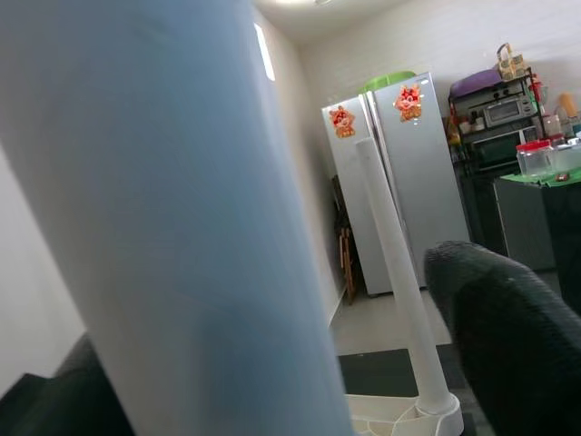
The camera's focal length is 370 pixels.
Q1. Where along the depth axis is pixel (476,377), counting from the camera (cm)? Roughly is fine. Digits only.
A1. 7

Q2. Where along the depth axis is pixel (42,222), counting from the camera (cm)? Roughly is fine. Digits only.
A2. 6

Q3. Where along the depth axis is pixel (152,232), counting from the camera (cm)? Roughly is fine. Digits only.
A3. 5

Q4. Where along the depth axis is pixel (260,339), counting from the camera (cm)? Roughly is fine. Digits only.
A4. 6

